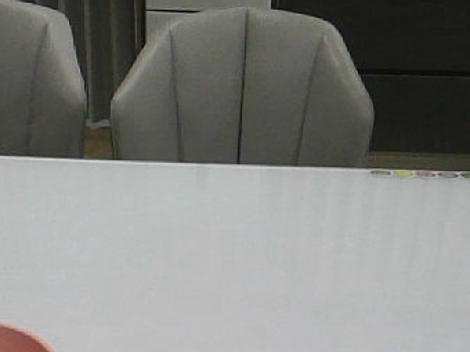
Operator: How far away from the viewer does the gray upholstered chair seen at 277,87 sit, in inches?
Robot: 48.8 inches.
